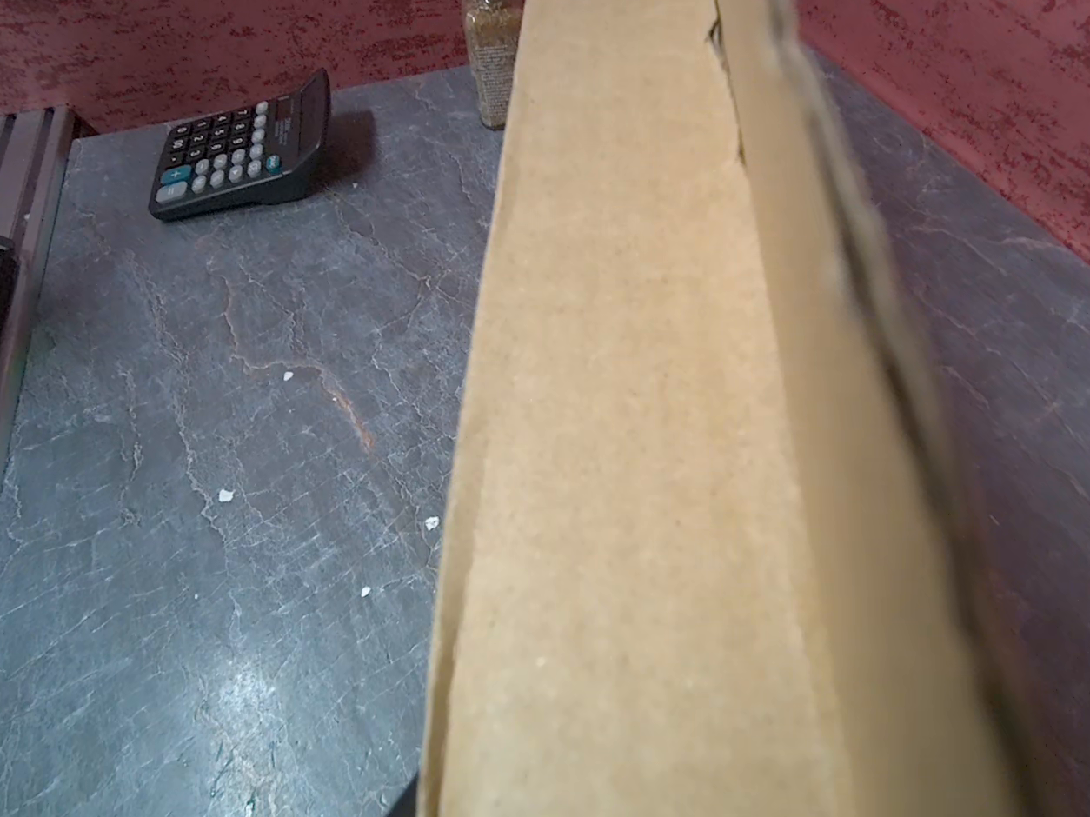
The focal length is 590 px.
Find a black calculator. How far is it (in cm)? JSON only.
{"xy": [236, 156], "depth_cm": 46.4}
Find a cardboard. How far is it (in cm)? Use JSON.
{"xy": [729, 754], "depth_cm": 6.6}
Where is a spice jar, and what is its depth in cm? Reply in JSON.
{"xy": [492, 1], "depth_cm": 46.1}
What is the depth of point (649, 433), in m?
0.089
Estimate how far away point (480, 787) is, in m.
0.064
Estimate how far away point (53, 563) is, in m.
0.299
